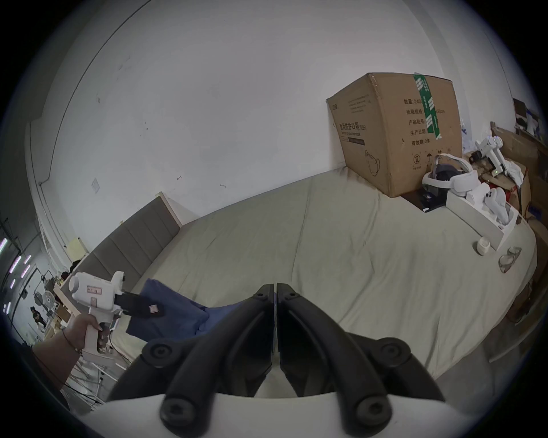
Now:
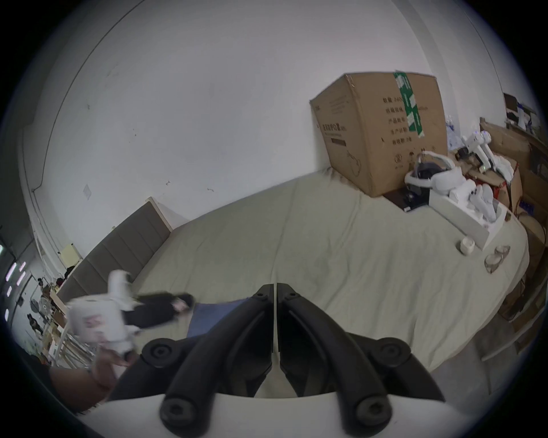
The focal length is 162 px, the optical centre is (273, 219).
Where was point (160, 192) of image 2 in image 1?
[171, 187]
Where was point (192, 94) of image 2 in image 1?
[207, 89]
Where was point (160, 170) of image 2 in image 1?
[172, 165]
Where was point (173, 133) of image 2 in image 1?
[186, 127]
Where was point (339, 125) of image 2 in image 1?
[358, 125]
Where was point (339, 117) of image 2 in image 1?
[358, 116]
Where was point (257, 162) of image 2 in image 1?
[272, 159]
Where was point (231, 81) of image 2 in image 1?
[247, 77]
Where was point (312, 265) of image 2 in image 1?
[335, 264]
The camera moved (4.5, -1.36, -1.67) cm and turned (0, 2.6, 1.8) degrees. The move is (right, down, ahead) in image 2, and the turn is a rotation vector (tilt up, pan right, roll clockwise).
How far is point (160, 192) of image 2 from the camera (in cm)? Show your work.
Match in image 1: (171, 187)
Lens distortion: too large to triangulate
Estimated depth ≈ 119.9 cm
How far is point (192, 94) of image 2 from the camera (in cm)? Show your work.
Match in image 1: (207, 89)
Lens distortion: too large to triangulate
Estimated depth ≈ 83.6 cm
